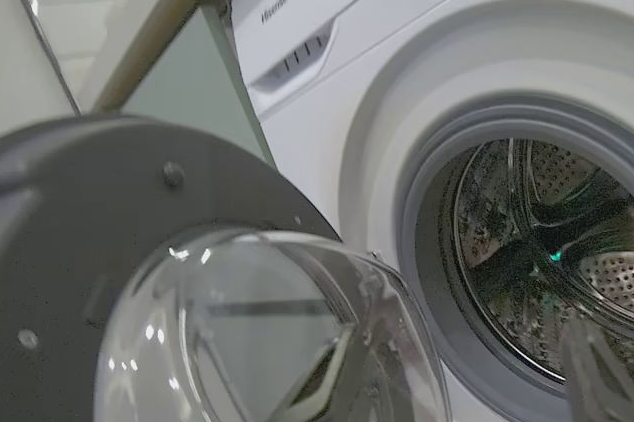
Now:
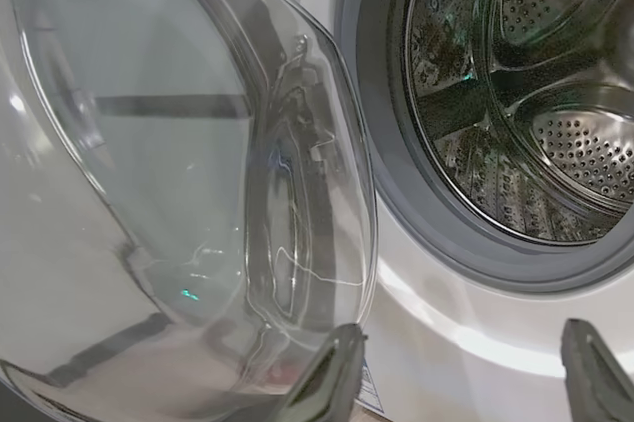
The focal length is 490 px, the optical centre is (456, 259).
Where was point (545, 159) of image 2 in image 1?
[597, 295]
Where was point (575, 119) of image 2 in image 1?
[618, 257]
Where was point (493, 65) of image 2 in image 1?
[534, 224]
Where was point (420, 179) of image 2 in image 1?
[483, 347]
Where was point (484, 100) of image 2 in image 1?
[531, 255]
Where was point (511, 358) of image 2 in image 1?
out of view
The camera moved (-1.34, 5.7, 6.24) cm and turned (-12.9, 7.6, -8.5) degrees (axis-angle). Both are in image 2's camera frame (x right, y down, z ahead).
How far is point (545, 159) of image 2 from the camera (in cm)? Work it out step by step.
Same point in image 1: (597, 295)
Lens distortion: small
Without the rotation = (597, 295) rotated by (12.9, -7.6, 8.5) degrees = (531, 200)
Parallax in y = 200 - 159 = 41 px
Pixels from centre = 200 - 259 = -59 px
Depth = (focal length × move down - pixels from centre × move ahead) / parallax = (490 × 5.7 - (-59) × 6.24) / 41 = (2793 - (-368.16)) / 41 = 3161.16 / 41 = 77.1 cm
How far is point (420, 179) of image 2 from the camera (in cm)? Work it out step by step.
Same point in image 1: (483, 347)
Lens distortion: small
Without the rotation = (483, 347) rotated by (12.9, -7.6, 8.5) degrees = (413, 234)
Parallax in y = 234 - 179 = 55 px
Pixels from centre = 234 - 259 = -25 px
Depth = (focal length × move down - pixels from centre × move ahead) / parallax = (490 × 5.7 - (-25) × 6.24) / 55 = (2793 - (-156)) / 55 = 2949 / 55 = 53.6 cm
